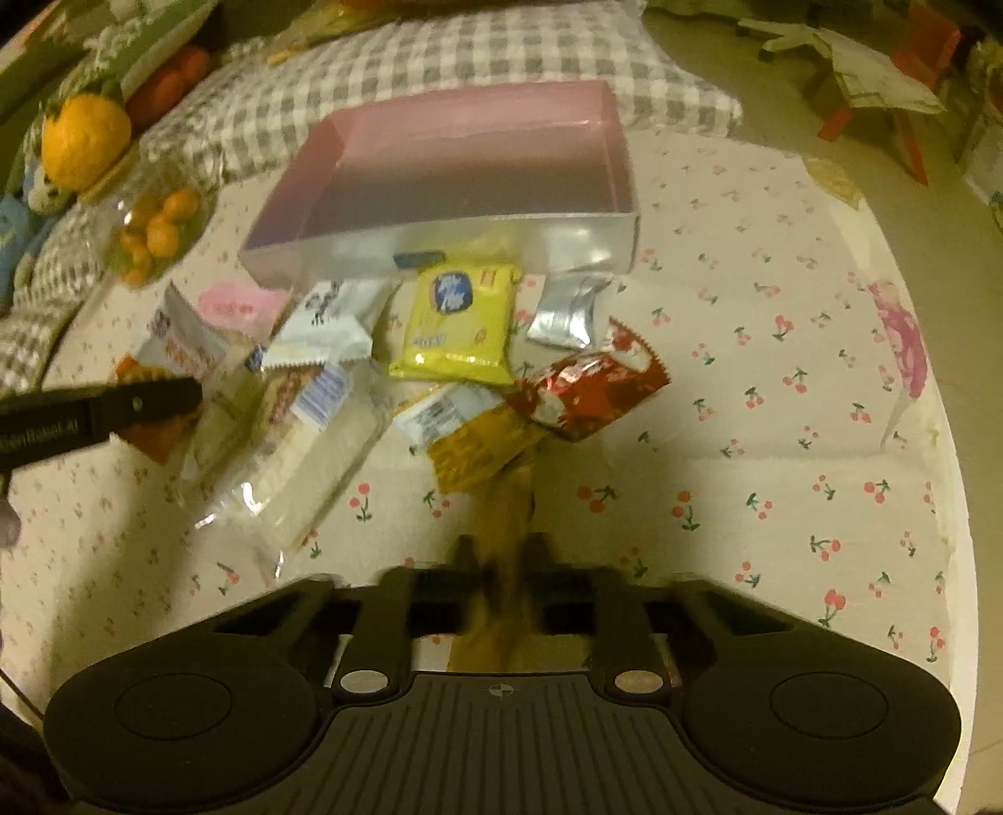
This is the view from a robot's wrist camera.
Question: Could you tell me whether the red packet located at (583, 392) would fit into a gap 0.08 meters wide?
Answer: yes

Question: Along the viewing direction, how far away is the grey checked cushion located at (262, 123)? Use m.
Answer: Close to 0.355 meters.

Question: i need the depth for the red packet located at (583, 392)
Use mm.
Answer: I'd say 203 millimeters.

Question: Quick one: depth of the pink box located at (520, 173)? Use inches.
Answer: It's 12.5 inches away.

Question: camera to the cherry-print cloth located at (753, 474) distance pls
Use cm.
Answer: The cherry-print cloth located at (753, 474) sits about 20.2 centimeters away.

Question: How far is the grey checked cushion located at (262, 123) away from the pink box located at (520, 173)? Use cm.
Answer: Around 28.8 centimeters, point to point.

